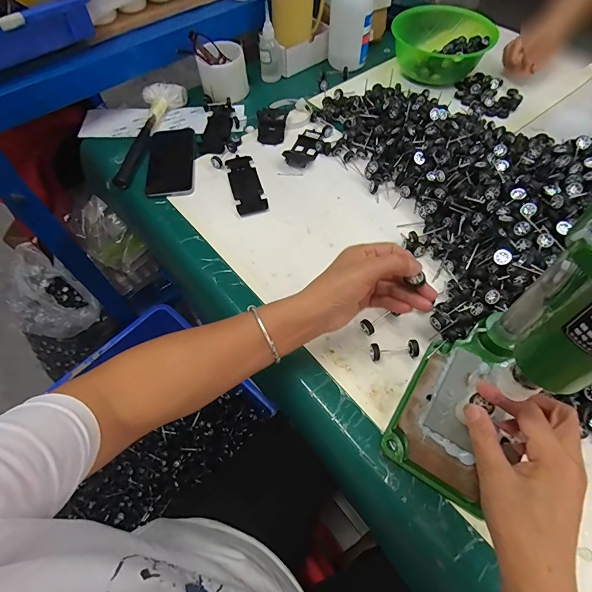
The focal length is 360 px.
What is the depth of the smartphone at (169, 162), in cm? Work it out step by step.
Edge pixels: (172, 130), (168, 196)
Physical size across the view ≈ 11.1 cm
Apparent size = sqrt((172 - 168)^2 + (196 - 130)^2) = 66 px
Depth = focal length * physical size / apparent size = 360 * 11.1 / 66 = 60.5 cm
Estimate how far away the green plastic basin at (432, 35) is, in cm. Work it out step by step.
Edge pixels: (391, 32), (499, 32)
Physical size across the view ≈ 21.6 cm
Apparent size = 499 - 391 = 108 px
Depth = focal length * physical size / apparent size = 360 * 21.6 / 108 = 72.0 cm
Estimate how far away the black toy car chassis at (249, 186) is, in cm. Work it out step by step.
Edge pixels: (236, 155), (253, 214)
Physical size across the view ≈ 9.8 cm
Apparent size = sqrt((253 - 236)^2 + (214 - 155)^2) = 61 px
Depth = focal length * physical size / apparent size = 360 * 9.8 / 61 = 57.8 cm
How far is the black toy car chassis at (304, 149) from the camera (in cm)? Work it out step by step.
Edge pixels: (320, 132), (289, 166)
Physical size across the view ≈ 7.8 cm
Apparent size = sqrt((320 - 289)^2 + (166 - 132)^2) = 46 px
Depth = focal length * physical size / apparent size = 360 * 7.8 / 46 = 61.0 cm
